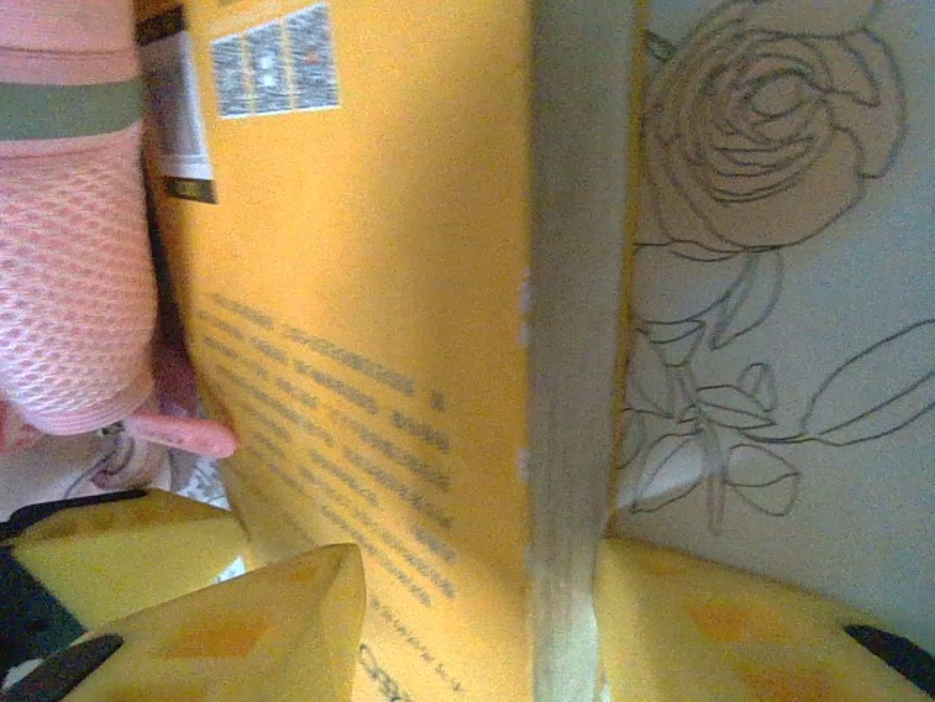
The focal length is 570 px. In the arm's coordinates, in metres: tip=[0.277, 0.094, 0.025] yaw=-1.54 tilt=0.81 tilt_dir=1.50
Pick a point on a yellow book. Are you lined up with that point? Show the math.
Yellow book: pixel (382, 174)
Spot straight below the gripper: (479, 568)
Offset right in the image ≈ -0.015 m
Offset up in the image ≈ 0.061 m
Image right, in the arm's axes = (cos(yaw), sin(yaw)) = (cos(-1.54), sin(-1.54)) = (0.031, -1.000)
Image up, in the arm's axes = (-sin(yaw), cos(yaw)) = (1.000, 0.031)
Move = offset right · image right + offset up · image up = -0.015 · (0.031, -1.000) + 0.061 · (1.000, 0.031) = (0.061, 0.017) m
Target = tip + move = (0.277, 0.094) + (0.061, 0.017) = (0.338, 0.111) m
Length of the move = √(0.061² + 0.017²) = 0.063 m
Lined up (within 0.02 m)? 0.063 ≥ 0.02, so no
